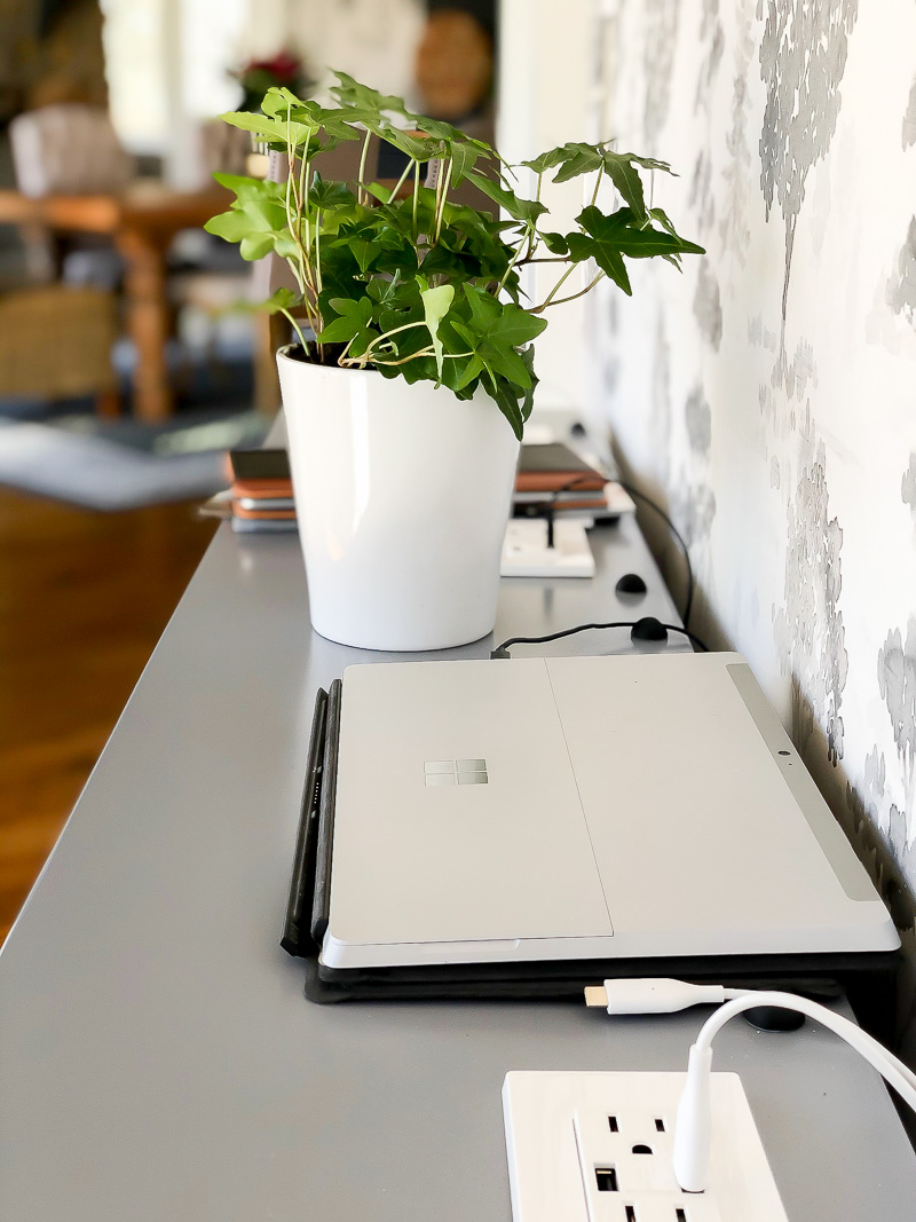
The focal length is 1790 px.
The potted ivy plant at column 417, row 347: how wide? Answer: 0.221 meters wide.
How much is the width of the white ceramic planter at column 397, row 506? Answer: My estimate is 0.124 meters.
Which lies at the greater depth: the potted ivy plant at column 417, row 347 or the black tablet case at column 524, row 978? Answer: I'd go with the potted ivy plant.
